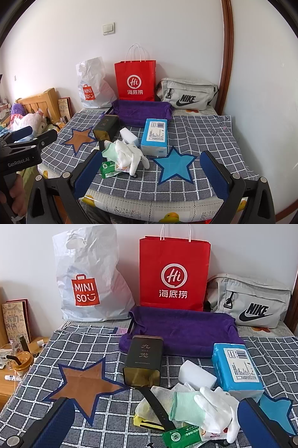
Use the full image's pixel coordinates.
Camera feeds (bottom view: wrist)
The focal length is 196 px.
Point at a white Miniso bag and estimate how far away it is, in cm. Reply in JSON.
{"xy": [90, 274], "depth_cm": 51.9}
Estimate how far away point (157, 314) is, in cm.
67.6
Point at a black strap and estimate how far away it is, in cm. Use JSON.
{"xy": [157, 405], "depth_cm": 36.3}
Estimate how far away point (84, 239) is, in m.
0.456
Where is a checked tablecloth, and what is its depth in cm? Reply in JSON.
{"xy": [102, 443], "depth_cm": 31.3}
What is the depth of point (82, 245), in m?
0.467
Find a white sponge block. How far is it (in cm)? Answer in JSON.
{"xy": [196, 377], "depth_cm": 40.3}
